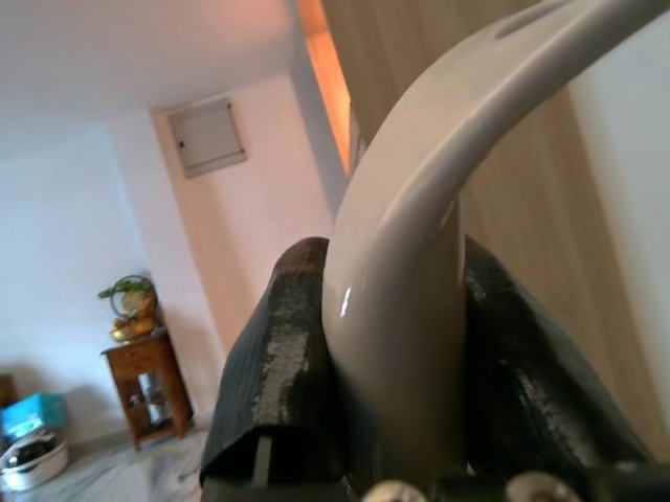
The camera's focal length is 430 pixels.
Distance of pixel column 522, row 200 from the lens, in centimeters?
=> about 87.5 cm
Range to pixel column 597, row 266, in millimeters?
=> about 872 mm
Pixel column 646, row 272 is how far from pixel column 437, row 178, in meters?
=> about 0.946 m
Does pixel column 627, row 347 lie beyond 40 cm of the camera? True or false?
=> true
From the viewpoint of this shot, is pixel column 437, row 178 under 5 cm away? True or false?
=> false
